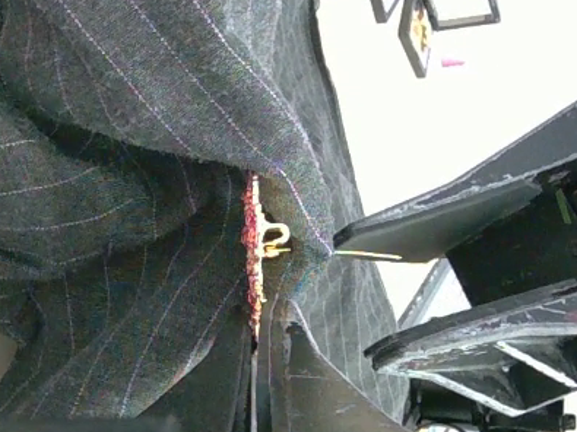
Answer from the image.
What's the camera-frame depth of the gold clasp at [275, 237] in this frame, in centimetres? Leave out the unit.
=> 15.4
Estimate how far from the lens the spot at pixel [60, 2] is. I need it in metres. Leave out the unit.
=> 0.139
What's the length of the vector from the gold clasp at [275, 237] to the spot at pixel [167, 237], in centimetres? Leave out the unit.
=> 5.2
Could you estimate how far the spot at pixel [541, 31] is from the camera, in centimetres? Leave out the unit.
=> 76.6
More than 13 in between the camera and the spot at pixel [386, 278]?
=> yes
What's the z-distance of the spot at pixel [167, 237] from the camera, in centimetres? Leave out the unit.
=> 19.2
